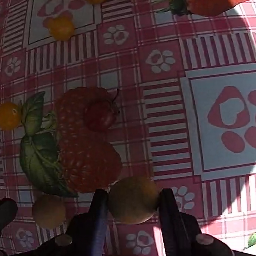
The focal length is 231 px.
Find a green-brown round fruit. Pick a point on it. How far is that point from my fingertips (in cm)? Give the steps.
Where the fingertips would meet: pixel (134, 202), depth ≈ 12.9 cm
Green-brown round fruit: pixel (132, 200), depth ≈ 10.8 cm
Ahead = object depth − fingertip depth = 10.8 − 12.9 = -2.1 cm
Right of the fingertips ≈ -0.1 cm
Down from the fingertips ≈ -0.7 cm
Distance = √(ahead² + right² + down²) = √((-2.1)² + (-0.1)² + (-0.7)²) = 2.2 cm
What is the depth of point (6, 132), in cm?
17.3
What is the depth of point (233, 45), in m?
0.139
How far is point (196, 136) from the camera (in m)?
0.141
